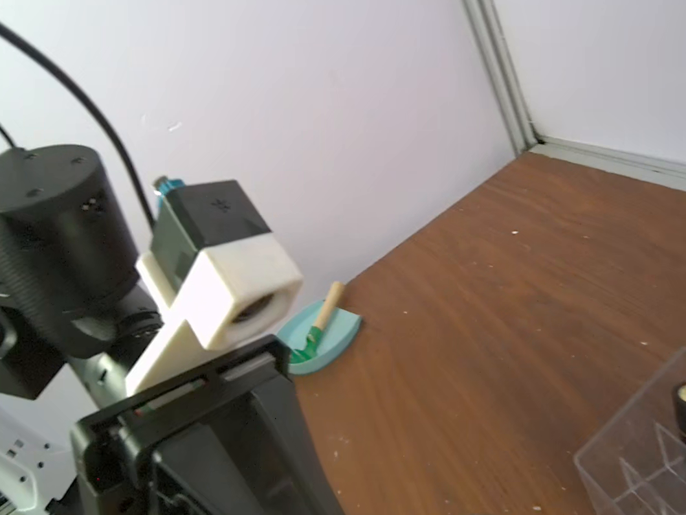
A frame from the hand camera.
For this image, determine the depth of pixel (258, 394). About 18.4 centimeters
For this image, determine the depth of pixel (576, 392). About 40.6 centimeters
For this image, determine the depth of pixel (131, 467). About 15.2 centimeters
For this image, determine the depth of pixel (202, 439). About 15.9 centimeters
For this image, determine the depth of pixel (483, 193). About 76.6 centimeters
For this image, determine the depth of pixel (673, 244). About 47.9 centimeters
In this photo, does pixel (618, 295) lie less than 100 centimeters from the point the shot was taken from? Yes
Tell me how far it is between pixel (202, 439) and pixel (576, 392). About 36.6 centimeters
